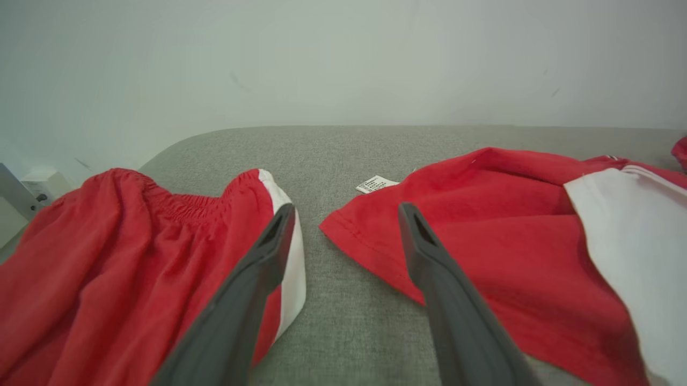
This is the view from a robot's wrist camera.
The depth at the point at x=59, y=182 is 24.2 inches.
With the point at x=67, y=311 set to zero depth, the point at x=48, y=79 sits at 14.2 inches.
In this image, the depth of the point at x=311, y=206 is roughly 7.9 inches.
Between the point at x=580, y=278 and the point at x=371, y=29, the one that comes first in depth is the point at x=580, y=278.
In the real scene, the point at x=371, y=29 and the point at x=59, y=182 are separated by 31.4 inches, point to point.
The point at x=312, y=243 appears at a camera distance of 6.7 inches.
